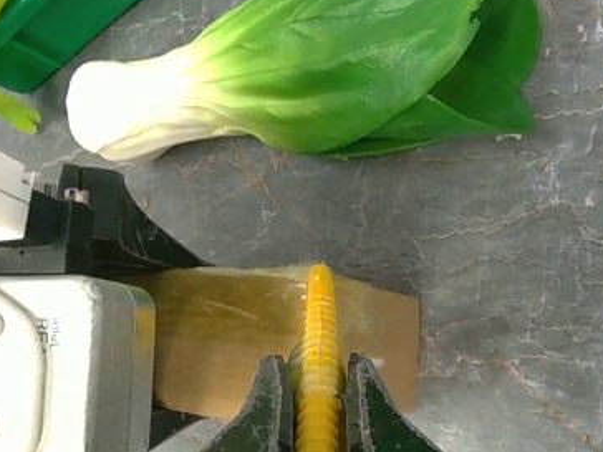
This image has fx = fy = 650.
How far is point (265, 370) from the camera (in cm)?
13.6
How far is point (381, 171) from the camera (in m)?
0.31
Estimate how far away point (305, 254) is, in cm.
32.5
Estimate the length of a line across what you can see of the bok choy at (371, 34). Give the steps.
Real size ≈ 23.3 cm
Opposite edges: (72, 78), (536, 11)
Apparent size = √((536 − 72)² + (78 − 11)²) = 469 px
